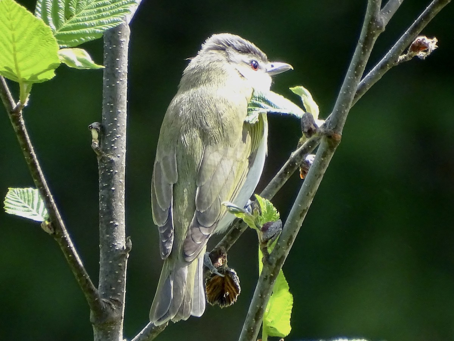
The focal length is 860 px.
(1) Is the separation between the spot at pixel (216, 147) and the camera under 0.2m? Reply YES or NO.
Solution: NO
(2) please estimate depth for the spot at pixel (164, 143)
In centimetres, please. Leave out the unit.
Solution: 35.9
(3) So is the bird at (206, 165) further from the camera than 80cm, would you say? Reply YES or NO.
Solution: NO
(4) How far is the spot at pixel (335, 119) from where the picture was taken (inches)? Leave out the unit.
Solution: 8.6
